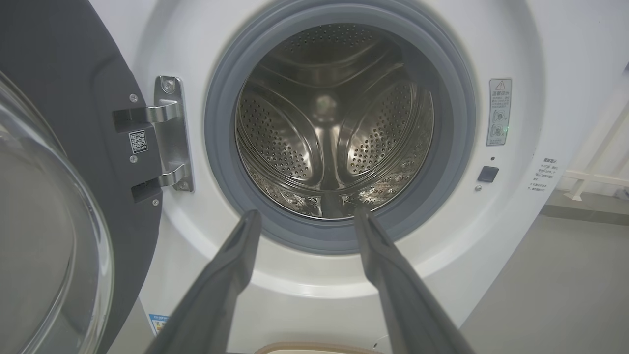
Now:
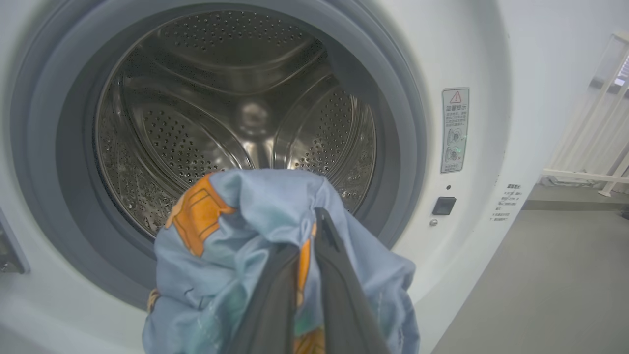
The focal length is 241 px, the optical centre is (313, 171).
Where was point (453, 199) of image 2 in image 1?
[496, 169]
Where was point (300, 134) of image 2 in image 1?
[362, 123]
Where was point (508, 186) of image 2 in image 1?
[544, 159]
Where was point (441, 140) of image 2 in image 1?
[487, 118]
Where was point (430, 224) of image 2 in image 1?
[475, 189]
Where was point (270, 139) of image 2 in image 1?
[336, 127]
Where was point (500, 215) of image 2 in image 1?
[538, 185]
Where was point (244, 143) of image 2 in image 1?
[316, 129]
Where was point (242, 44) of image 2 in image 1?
[322, 46]
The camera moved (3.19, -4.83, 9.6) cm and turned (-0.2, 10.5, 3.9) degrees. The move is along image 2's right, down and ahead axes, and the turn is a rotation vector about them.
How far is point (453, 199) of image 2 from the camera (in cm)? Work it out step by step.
Same point in image 1: (496, 169)
Lens distortion: small
With the camera's turn undone = (496, 169) rotated by (0.2, -10.5, -3.9) degrees = (434, 159)
Disparity in y = 159 - 199 = -40 px
Pixels from centre = 159 - 171 = -12 px
Depth = (focal length × move down - pixels from centre × move ahead) / disparity = (241 × (-4.83) - (-12) × 9.6) / (-40) = (-1164.03 - (-115.2)) / (-40) = -1048.83 / (-40) = 26.2 cm
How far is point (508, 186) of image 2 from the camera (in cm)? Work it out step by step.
Same point in image 1: (544, 159)
Lens distortion: too large to triangulate
Depth by eye ≈ 23.8 cm
